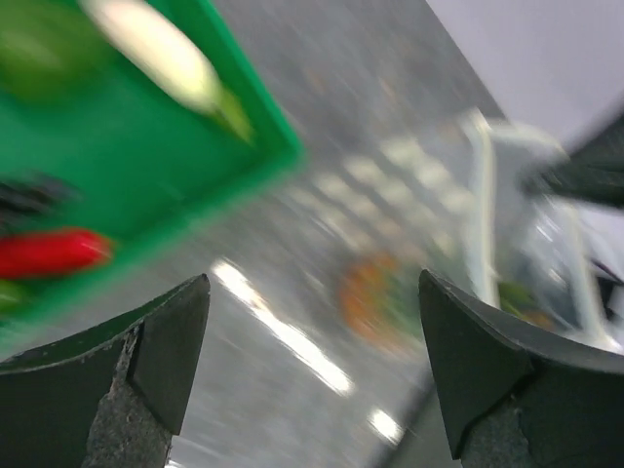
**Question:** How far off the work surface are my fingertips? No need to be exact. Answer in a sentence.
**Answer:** To bring its tips level with the work surface, the hand must descend 26 cm.

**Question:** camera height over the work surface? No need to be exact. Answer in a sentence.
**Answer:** The camera is 39 cm above the work surface.

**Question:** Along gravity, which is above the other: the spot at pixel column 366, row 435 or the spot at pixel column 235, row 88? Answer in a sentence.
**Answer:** The one that's higher is the spot at pixel column 235, row 88.

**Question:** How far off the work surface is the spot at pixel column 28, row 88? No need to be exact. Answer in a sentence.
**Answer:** The spot at pixel column 28, row 88 is 3 cm above the work surface.

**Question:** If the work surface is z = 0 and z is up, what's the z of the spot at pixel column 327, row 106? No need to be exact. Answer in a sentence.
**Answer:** Relative to the work surface, the height of the spot at pixel column 327, row 106 is 0 cm.

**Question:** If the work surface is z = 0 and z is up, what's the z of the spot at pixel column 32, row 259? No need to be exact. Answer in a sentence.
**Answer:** The spot at pixel column 32, row 259 is 4 cm above the work surface.

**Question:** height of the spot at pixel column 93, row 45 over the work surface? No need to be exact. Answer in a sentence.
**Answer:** Measured up from the work surface, the spot at pixel column 93, row 45 is at 4 cm.

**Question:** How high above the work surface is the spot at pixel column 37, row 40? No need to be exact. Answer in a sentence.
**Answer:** Relative to the work surface, the height of the spot at pixel column 37, row 40 is 7 cm.

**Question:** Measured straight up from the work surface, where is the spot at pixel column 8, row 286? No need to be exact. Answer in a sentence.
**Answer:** The spot at pixel column 8, row 286 is 3 cm above the work surface.

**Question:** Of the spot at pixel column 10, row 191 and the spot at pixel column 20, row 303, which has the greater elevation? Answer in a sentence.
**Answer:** Of the spot at pixel column 10, row 191 and the spot at pixel column 20, row 303, the spot at pixel column 20, row 303 is higher.

